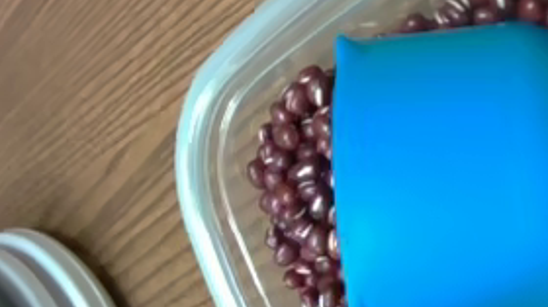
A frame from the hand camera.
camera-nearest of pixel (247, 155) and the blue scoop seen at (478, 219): The blue scoop seen at (478, 219)
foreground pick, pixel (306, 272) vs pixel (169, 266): Pixel (306, 272)
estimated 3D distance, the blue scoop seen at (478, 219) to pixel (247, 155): 8.5 cm
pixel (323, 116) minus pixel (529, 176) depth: 5.6 cm
